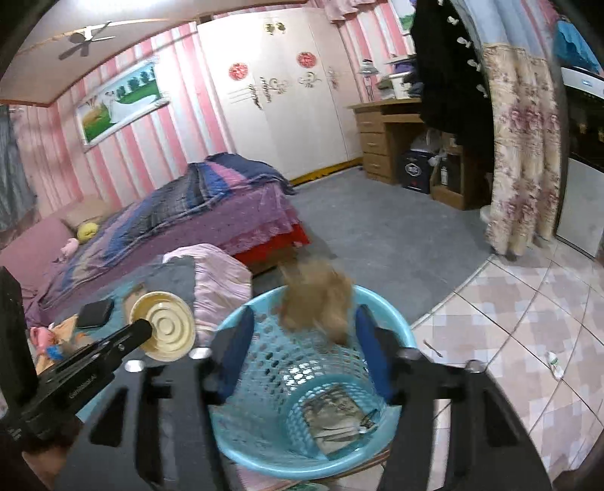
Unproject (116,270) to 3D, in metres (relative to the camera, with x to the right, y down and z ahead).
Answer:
(-0.897, 0.108, 0.849)

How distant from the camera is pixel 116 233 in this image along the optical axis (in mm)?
1017

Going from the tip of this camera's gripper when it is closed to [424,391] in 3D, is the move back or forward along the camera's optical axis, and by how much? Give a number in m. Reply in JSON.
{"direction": "back", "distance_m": 0.073}

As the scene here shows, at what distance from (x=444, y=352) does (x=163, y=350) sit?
2.553ft

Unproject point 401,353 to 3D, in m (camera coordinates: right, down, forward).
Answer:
(0.038, 0.040, 0.077)

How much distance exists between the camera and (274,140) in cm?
220.7

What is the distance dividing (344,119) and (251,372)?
105.63 inches

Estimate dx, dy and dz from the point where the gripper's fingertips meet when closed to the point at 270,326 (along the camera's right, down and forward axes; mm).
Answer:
(-49, 80, 202)

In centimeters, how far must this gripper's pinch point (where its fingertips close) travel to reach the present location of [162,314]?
13.1

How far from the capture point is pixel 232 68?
5.665 ft

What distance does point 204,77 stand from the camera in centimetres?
208.1

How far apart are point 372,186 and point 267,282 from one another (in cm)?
132.9

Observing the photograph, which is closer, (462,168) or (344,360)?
(344,360)

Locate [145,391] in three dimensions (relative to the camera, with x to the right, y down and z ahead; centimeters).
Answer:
(-5.4, 4.9, 5.5)

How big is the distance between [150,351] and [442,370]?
0.676 feet

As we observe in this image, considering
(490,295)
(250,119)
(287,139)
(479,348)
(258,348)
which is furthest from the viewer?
(287,139)

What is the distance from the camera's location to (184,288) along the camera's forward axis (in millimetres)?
394

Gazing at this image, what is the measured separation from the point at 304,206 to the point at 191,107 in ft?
6.326

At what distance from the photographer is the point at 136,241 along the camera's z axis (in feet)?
2.867

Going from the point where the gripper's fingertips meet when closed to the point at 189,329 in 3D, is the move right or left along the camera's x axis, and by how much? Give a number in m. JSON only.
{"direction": "left", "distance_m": 0.098}

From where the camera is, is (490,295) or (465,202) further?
(465,202)

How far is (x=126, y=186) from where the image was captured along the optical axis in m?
2.254

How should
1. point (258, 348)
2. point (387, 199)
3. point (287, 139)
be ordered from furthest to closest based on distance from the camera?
1. point (287, 139)
2. point (387, 199)
3. point (258, 348)

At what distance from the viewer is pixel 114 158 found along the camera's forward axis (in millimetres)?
2032

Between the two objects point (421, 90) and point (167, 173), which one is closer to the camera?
point (421, 90)

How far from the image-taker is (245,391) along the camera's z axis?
28.3cm

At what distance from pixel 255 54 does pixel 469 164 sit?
2.197 meters
